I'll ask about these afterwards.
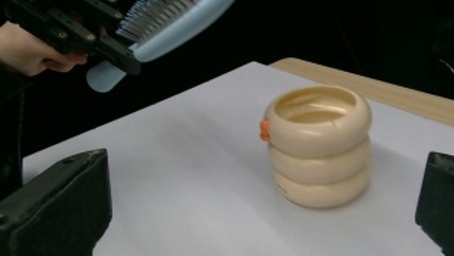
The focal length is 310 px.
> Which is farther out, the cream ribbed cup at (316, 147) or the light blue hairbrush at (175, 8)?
the cream ribbed cup
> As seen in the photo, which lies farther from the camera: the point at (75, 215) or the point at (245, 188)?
the point at (245, 188)
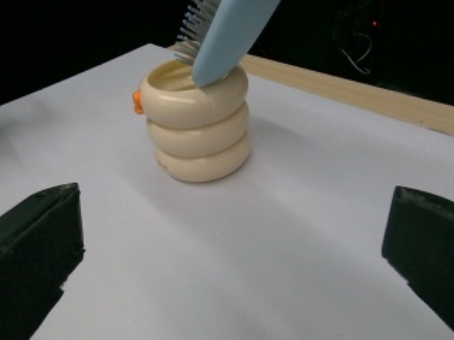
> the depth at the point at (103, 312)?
0.218m
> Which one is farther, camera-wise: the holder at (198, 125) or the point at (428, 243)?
the holder at (198, 125)
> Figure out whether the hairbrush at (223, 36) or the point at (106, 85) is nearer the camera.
the hairbrush at (223, 36)
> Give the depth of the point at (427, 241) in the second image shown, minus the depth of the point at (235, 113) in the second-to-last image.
-0.453m
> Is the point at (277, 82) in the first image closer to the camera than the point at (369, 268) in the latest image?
nope
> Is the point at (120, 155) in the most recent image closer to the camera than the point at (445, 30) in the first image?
yep
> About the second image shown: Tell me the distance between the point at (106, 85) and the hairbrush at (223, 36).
0.376m
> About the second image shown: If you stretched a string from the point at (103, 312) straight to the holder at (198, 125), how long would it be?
0.163m
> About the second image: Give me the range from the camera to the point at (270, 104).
0.413m
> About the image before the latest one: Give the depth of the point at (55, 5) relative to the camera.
0.290m
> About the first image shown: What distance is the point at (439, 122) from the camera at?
0.394m
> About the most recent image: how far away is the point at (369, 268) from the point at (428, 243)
0.169m
